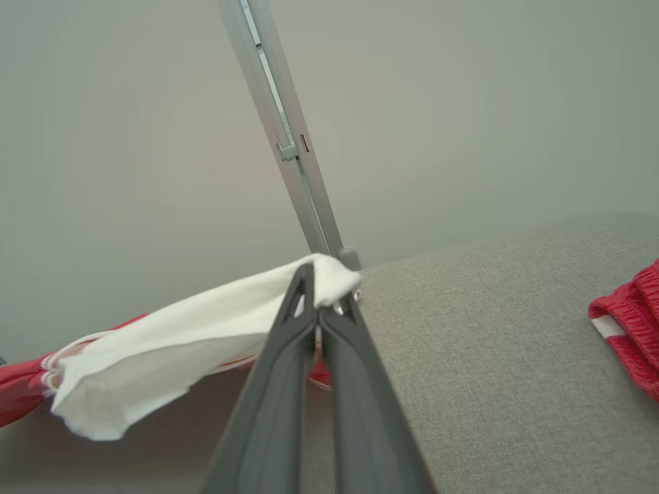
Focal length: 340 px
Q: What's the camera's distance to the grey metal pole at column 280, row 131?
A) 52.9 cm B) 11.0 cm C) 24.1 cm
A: A) 52.9 cm
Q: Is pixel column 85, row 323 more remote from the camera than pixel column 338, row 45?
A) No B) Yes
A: B) Yes
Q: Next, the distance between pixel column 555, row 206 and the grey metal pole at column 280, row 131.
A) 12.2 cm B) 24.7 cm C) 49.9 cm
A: C) 49.9 cm
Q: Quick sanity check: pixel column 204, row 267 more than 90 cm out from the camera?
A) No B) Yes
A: A) No
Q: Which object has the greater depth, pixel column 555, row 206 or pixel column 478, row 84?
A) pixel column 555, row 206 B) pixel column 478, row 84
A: A) pixel column 555, row 206
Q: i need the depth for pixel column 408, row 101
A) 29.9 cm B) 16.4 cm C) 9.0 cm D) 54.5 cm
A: D) 54.5 cm
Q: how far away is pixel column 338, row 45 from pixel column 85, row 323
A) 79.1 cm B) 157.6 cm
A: A) 79.1 cm
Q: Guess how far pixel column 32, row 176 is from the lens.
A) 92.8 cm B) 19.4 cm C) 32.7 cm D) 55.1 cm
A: D) 55.1 cm
